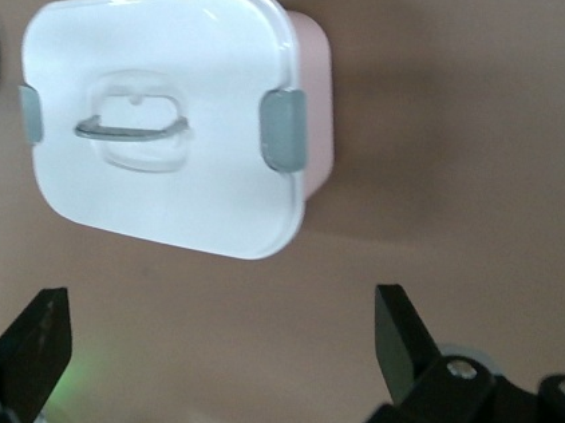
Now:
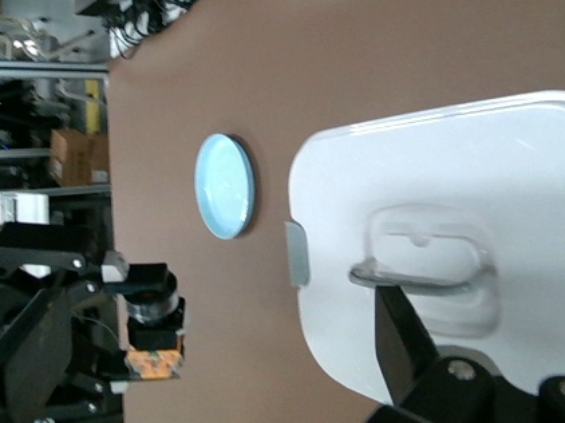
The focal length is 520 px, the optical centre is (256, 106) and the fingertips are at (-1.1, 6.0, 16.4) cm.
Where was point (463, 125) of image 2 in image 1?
[169, 5]
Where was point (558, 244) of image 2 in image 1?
[228, 99]
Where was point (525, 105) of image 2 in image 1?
out of view
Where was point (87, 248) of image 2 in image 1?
out of view
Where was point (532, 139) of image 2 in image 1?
[216, 21]
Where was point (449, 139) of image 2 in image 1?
[158, 17]
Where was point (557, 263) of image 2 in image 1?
[226, 113]
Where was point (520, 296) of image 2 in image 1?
[201, 138]
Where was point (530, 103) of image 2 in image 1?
out of view
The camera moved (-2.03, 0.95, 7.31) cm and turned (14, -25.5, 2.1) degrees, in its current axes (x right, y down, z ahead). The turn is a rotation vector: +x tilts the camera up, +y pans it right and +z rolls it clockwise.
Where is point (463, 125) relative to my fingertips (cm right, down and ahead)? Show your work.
Same point in image 1: (169, 5)
Lens distortion: small
Corrected for the turn = (169, 5) rotated by (-14, 25.5, -2.1) degrees = (404, 133)
Shift in x = 404 - 463 = -59 px
Pixels from centre = 404 - 256 = 148 px
Depth = (focal length * move right - pixels from centre * move ahead) / shift = (520 * (-2.03) - 148 * 7.31) / (-59) = (-1055.6 - 1081.88) / (-59) = -2137.48 / (-59) = 36.2 cm
Right of the camera ~ 14.6 cm
Down from the camera ~ 1.3 cm
From the fingertips = (right, down, depth) - fingertips = (14.6, 1.3, 36.2) - (-1.1, 6.0, 16.4) = (15.7, -4.7, 19.8) cm
Between the fingers? no
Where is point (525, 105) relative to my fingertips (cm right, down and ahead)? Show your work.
Same point in image 1: out of view, so can't triangulate
Depth by eye ~ 33.3 cm
Right of the camera ~ 17.4 cm
Down from the camera ~ -0.1 cm
From the fingertips = (right, down, depth) - fingertips = (17.4, -0.1, 33.3) - (-1.1, 6.0, 16.4) = (18.5, -6.1, 16.9) cm
Between the fingers? no
